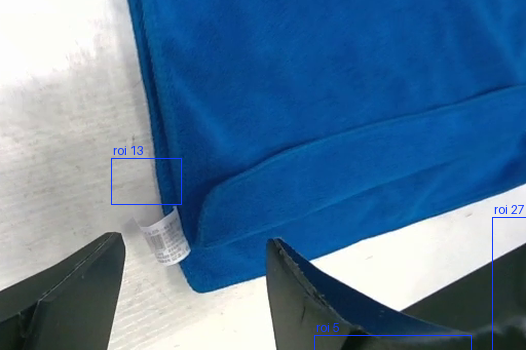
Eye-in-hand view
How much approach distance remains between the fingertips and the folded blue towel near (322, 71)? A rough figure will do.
Approx. 4 in
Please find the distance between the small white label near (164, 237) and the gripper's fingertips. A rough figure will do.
Approx. 2 in
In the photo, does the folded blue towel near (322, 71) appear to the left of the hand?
No
